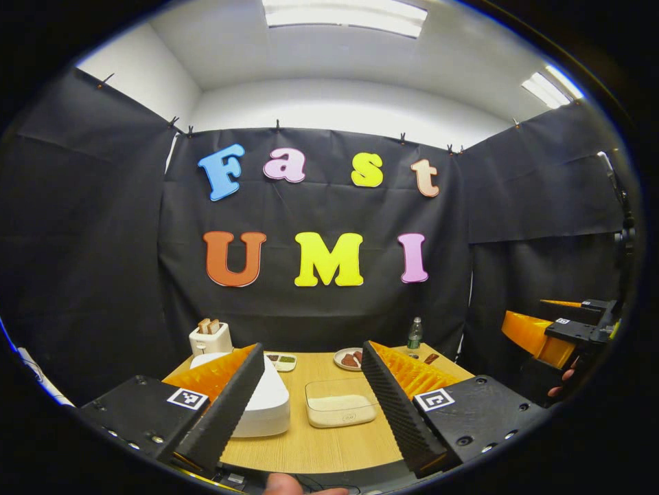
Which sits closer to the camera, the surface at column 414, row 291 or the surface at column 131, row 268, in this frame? The surface at column 131, row 268.
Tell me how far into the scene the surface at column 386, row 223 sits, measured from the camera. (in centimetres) Approximately 109.8 cm.
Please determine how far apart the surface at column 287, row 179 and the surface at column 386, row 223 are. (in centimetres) Approximately 56.7 cm.
